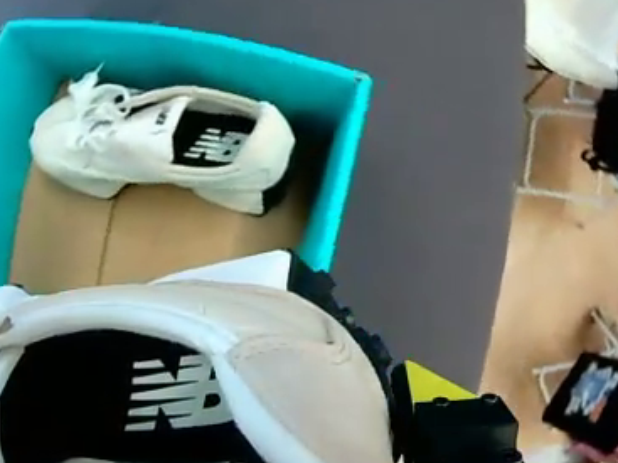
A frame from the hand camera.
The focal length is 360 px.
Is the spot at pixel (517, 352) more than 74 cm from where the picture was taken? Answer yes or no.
Yes
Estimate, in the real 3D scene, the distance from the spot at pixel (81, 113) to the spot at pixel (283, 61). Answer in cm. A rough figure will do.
About 19 cm.
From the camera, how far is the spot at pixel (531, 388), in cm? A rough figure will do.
I'd say 116 cm.
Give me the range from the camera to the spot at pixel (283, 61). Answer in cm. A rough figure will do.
Looks like 23 cm.
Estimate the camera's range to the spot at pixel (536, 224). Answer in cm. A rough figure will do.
That's 120 cm.
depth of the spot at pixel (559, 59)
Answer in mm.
It's 849 mm away.
